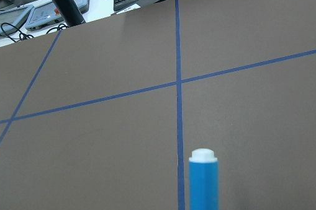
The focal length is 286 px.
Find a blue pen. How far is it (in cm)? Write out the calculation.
Pixel: (203, 200)
Edges: (189, 198), (218, 198)
Size in the image = 218 - 189 = 29 px
True size: about 2.1 cm
Distance from the camera = focal length * true size / size in the image = 286 * 2.1 / 29 = 20.7 cm
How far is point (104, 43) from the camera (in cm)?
82.4
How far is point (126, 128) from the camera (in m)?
0.543
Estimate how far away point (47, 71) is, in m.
0.781
